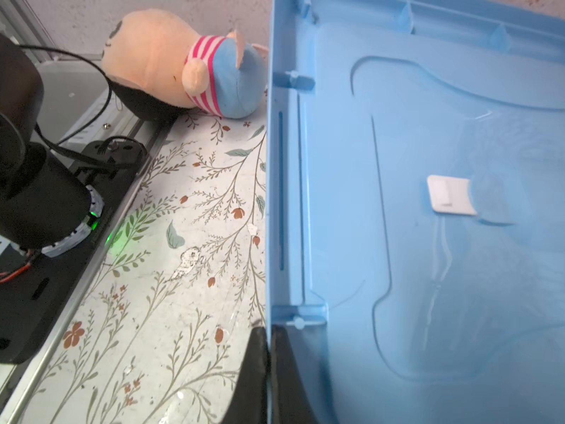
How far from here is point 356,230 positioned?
0.111 metres

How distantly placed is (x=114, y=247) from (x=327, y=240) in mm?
189

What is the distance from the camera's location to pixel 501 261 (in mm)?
120

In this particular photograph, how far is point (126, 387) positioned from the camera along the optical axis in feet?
0.481

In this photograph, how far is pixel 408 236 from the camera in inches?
4.55

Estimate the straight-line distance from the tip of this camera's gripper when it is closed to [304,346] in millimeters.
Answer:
15

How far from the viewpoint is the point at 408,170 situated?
0.125 meters

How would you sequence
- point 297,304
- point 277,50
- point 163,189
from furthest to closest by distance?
1. point 163,189
2. point 277,50
3. point 297,304

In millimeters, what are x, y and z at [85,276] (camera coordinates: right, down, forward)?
(-159, 49, 183)

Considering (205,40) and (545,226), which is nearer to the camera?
(545,226)

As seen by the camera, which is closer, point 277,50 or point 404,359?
point 404,359

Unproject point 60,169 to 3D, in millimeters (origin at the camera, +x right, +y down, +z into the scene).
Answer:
(-169, -30, 169)

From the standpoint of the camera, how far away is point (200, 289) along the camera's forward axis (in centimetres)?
17.9

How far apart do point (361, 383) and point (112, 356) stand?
0.523ft

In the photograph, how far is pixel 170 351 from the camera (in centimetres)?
15.7

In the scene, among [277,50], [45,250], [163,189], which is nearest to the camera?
[277,50]

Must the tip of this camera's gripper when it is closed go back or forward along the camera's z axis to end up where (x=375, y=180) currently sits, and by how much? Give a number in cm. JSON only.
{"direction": "forward", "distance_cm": 2.4}

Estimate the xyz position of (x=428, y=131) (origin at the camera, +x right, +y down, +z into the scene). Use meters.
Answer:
(0.081, -0.042, 0.135)

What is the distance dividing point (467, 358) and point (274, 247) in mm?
92

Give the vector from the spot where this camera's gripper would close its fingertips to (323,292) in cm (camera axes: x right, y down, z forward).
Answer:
(2.4, -1.7, 0.7)

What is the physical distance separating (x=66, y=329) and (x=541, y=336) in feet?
0.903

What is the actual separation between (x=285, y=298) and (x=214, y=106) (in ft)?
0.713

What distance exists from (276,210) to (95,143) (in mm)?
268

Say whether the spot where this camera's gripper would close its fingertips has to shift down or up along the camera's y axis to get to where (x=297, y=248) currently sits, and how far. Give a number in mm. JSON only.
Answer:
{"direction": "up", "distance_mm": 33}

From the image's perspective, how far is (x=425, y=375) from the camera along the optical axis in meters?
0.102

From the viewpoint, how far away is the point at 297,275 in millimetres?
103

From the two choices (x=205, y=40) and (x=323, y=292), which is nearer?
(x=323, y=292)
